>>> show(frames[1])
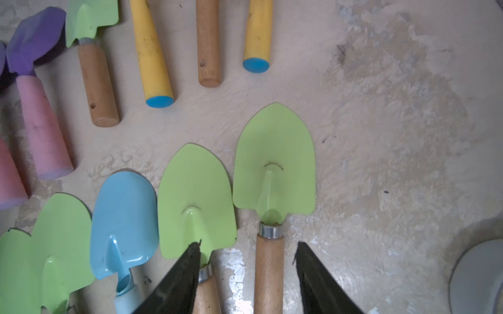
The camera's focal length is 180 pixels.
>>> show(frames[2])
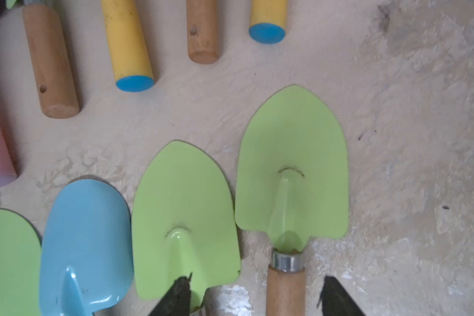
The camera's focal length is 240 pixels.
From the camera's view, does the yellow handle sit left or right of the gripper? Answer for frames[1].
left
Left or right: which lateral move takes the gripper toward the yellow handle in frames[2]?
left
